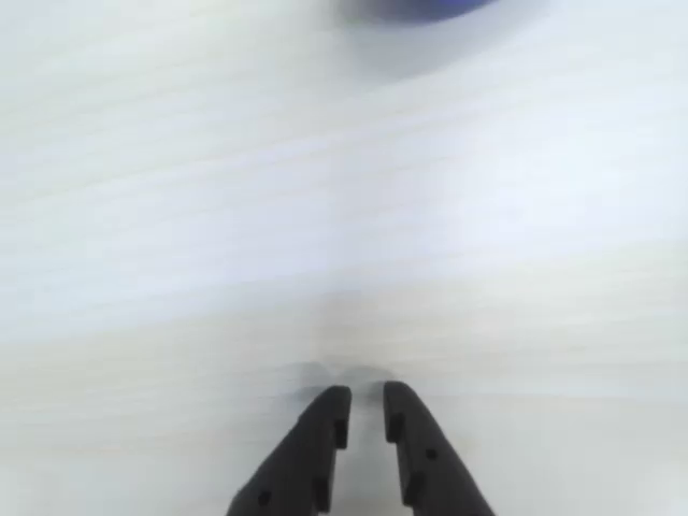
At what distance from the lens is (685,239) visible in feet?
0.369

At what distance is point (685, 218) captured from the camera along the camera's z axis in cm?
11.2
